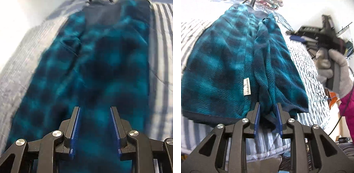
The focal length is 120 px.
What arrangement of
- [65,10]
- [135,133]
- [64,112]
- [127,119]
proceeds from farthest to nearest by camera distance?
[65,10]
[64,112]
[127,119]
[135,133]

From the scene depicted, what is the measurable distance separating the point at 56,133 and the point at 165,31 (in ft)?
1.094

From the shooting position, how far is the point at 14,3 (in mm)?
508

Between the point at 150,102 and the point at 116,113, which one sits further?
the point at 150,102

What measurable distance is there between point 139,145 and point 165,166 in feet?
0.076

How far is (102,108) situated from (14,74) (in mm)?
397

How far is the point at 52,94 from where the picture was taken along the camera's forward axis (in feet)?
0.846

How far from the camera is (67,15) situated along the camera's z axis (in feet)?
1.824

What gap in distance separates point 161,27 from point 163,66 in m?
0.144

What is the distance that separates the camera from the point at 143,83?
0.197m

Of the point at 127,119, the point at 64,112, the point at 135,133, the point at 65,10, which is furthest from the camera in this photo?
the point at 65,10

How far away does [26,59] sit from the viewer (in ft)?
1.463

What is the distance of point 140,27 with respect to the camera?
0.867 feet

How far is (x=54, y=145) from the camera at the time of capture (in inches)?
2.76

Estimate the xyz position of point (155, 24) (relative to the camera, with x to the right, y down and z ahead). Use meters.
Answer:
(0.195, -0.173, 0.279)

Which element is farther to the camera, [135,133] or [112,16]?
[112,16]

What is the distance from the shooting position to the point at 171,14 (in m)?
0.275

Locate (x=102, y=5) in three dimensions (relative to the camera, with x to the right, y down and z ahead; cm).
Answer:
(5.6, -30.9, 40.0)

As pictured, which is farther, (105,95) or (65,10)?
(65,10)

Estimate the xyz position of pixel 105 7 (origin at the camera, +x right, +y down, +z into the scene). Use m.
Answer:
(0.064, -0.283, 0.381)

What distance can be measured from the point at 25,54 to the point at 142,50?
1.520ft

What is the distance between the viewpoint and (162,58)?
21.7 centimetres

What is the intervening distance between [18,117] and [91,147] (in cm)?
18.6
